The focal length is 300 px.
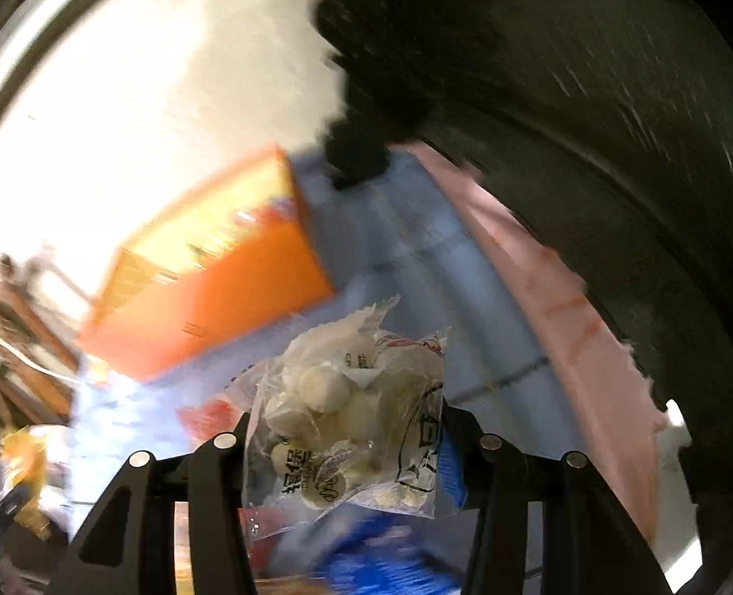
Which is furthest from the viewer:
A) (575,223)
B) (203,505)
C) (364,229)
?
(364,229)

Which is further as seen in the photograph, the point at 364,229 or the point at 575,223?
the point at 364,229

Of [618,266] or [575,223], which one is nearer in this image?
[618,266]

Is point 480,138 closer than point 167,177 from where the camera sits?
Yes

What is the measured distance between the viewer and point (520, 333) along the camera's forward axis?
0.817 ft

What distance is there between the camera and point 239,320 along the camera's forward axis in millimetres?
309

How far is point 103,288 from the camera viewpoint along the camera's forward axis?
1.056 ft

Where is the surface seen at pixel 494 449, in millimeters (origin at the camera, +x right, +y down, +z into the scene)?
(35, 41, 69)

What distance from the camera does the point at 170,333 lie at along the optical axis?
286mm

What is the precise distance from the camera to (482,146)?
0.316 m

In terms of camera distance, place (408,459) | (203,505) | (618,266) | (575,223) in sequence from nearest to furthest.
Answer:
(203,505), (408,459), (618,266), (575,223)

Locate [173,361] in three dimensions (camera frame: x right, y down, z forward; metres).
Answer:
(-0.243, 0.080, 0.321)

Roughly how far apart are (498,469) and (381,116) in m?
0.452

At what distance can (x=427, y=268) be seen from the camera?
322 mm

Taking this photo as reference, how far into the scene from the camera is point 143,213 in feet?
1.462

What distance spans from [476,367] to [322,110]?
0.445 m

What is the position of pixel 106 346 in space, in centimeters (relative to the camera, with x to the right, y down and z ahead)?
(-31.5, 5.8, 26.4)

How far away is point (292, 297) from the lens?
31.1 centimetres

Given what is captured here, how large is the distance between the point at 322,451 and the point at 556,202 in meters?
0.276

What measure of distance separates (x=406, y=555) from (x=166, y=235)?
527mm

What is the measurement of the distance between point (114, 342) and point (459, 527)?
39.7cm

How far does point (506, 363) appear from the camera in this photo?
0.237 meters

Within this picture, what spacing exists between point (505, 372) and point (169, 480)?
245 mm
